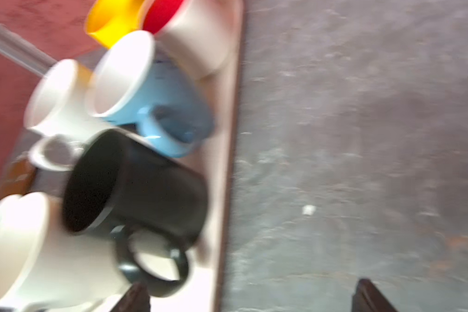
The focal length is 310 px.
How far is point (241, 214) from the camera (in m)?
0.271
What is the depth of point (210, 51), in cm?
34.4
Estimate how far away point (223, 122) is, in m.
0.326
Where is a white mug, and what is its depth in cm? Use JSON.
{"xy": [55, 115], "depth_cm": 34.9}
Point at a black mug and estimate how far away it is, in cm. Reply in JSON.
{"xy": [129, 191], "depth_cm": 21.8}
